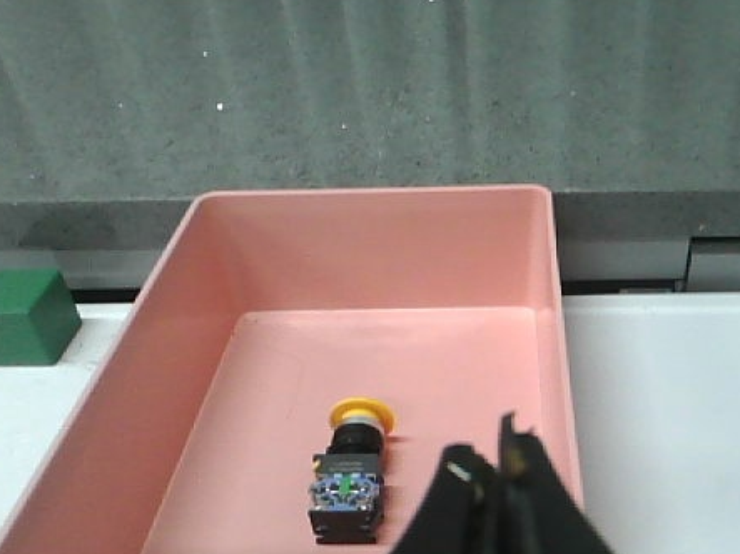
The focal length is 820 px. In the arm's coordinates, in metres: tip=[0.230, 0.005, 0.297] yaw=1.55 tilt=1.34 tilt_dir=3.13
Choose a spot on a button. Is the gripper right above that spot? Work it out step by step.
Button: pixel (353, 471)
Where the gripper would land: below the image
Offset right in the image ≈ -0.088 m
Offset up in the image ≈ 0.236 m
Image right, in the arm's axes = (cos(yaw), sin(yaw)) = (cos(1.55), sin(1.55)) = (0.021, 1.000)
Image up, in the arm's axes = (-sin(yaw), cos(yaw)) = (-1.000, 0.021)
Move = offset right × image right + offset up × image up = -0.088 × (0.021, 1.000) + 0.236 × (-1.000, 0.021) = (-0.238, -0.083) m
New position = tip + move = (0.230, 0.005) + (-0.238, -0.083) = (-0.008, -0.078) m
Length of the move = √((-0.238)² + (-0.083)²) = 0.252 m
Lined up (within 0.02 m)? 0.252 ≥ 0.02, so no
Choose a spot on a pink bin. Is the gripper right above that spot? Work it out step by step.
Pink bin: pixel (169, 266)
Where the gripper would land: below the image
Offset right in the image ≈ -0.201 m
Offset up in the image ≈ 0.341 m
Image right, in the arm's axes = (cos(yaw), sin(yaw)) = (cos(1.55), sin(1.55)) = (0.021, 1.000)
Image up, in the arm's axes = (-sin(yaw), cos(yaw)) = (-1.000, 0.021)
Move = offset right × image right + offset up × image up = -0.201 × (0.021, 1.000) + 0.341 × (-1.000, 0.021) = (-0.345, -0.194) m
New position = tip + move = (0.230, 0.005) + (-0.345, -0.194) = (-0.115, -0.189) m
Length of the move = √((-0.345)² + (-0.194)²) = 0.396 m
Lined up (within 0.02 m)? 0.396 ≥ 0.02, so no
